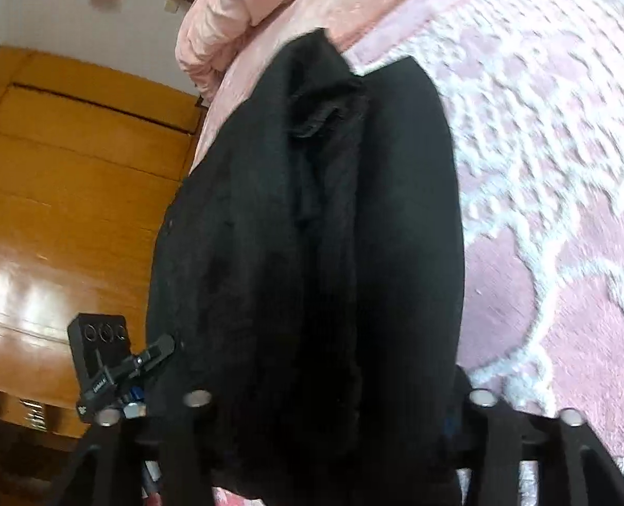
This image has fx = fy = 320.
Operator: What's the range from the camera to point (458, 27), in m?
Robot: 0.168 m, roughly.
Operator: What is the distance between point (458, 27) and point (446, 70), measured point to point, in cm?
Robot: Straight line: 4.4 cm.
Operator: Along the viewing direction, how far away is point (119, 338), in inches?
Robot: That's 13.1 in.
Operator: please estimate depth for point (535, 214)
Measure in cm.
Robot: It's about 11.6 cm away.
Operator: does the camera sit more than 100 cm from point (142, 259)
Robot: yep
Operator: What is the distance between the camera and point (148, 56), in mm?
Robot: About 1734 mm.
